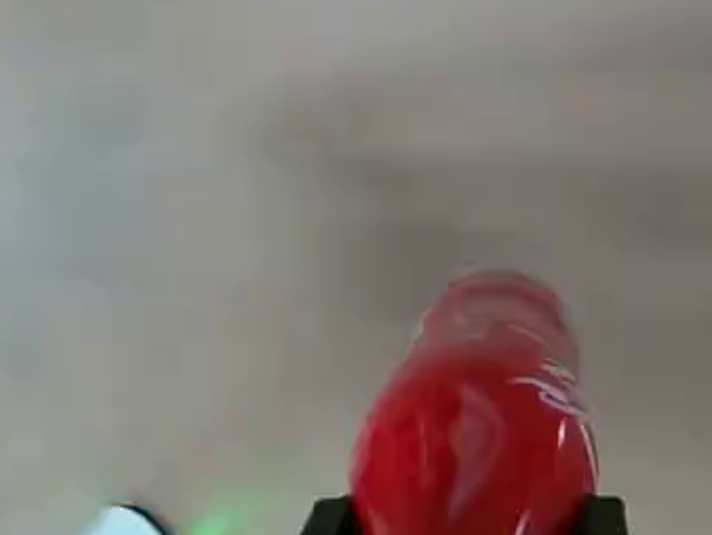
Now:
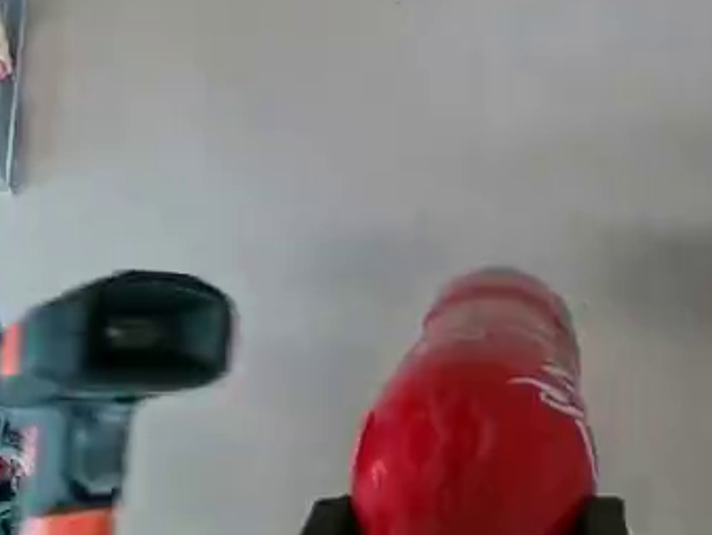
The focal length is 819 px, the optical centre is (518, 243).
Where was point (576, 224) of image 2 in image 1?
[312, 169]
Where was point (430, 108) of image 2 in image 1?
[212, 82]
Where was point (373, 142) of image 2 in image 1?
[173, 104]
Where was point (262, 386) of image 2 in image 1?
[98, 290]
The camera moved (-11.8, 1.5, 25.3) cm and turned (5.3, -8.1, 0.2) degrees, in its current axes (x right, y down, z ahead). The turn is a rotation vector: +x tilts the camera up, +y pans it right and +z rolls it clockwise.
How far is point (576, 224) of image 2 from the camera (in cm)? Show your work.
Match in image 1: (312, 169)
Lens distortion: small
Without the rotation = (312, 169) rotated by (-5.3, 8.1, -0.2) degrees = (432, 246)
Shift in x = 432 - 576 = -144 px
Pixels from centre = 432 - 518 = -86 px
Depth = (focal length × move right - pixels from centre × move ahead) / shift = (819 × (-11.8) - (-86) × 25.3) / (-144) = (-9664.2 - (-2175.8)) / (-144) = -7488.4 / (-144) = 52.0 cm
